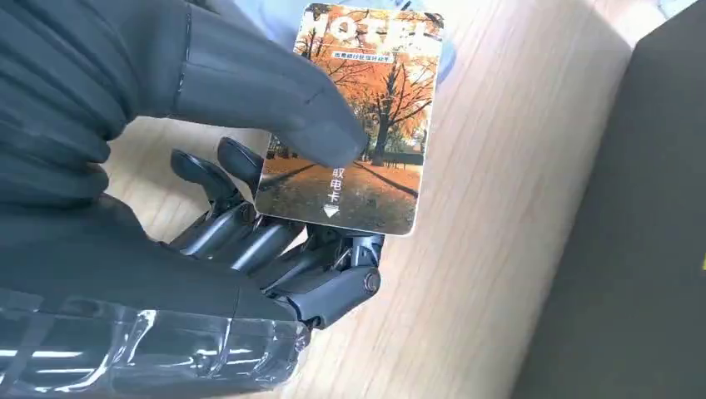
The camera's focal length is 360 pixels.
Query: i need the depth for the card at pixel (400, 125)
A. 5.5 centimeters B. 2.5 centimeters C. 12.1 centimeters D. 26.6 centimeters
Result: C.
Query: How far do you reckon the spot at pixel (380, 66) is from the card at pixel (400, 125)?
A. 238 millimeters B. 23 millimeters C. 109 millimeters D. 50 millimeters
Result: B.
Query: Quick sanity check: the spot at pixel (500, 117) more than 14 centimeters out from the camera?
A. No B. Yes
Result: B.
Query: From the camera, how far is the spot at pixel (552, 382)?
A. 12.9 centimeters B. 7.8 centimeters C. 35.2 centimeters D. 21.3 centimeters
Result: D.
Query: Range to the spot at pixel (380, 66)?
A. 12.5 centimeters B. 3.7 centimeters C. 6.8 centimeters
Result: A.
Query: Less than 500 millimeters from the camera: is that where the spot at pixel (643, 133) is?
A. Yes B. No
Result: A.
